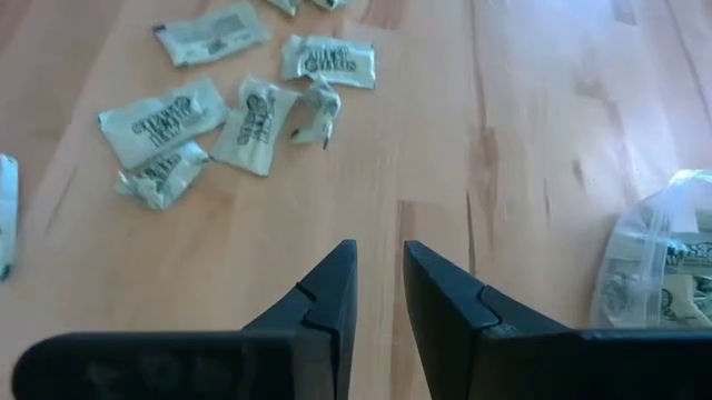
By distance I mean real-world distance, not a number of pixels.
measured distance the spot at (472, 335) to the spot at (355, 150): 16.0 centimeters
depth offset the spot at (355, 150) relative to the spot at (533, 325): 15.2 centimeters
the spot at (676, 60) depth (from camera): 31.7 centimeters
